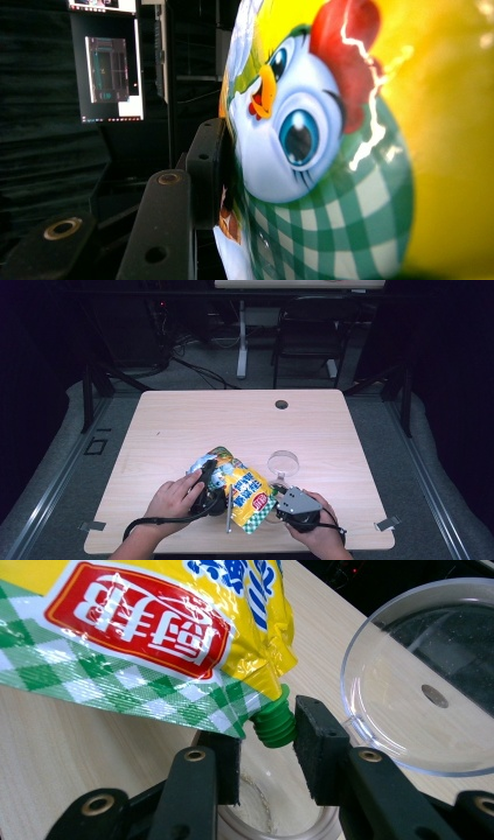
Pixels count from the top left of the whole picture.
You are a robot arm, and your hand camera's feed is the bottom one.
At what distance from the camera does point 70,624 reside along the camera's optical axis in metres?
0.061

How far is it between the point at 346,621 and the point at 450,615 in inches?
15.68

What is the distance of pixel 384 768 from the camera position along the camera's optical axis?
0.066 m

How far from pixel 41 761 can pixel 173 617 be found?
0.537ft

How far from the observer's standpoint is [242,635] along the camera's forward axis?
8.8cm

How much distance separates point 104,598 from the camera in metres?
0.066

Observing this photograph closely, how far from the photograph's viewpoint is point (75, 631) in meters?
0.061

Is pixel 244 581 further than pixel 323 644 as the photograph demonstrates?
No

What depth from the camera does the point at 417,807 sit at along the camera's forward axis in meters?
0.052

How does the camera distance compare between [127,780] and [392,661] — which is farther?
[127,780]

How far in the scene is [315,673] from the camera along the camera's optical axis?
0.338 meters

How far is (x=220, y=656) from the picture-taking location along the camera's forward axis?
8.4cm

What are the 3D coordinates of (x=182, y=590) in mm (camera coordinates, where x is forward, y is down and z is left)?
(78, -34, 20)

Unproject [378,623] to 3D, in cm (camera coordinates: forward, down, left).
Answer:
(12.2, -3.7, -6.4)

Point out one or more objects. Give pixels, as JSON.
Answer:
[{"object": "clear jar", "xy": [274, 822]}]

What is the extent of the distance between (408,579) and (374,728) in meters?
1.866

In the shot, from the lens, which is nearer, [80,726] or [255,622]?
[255,622]
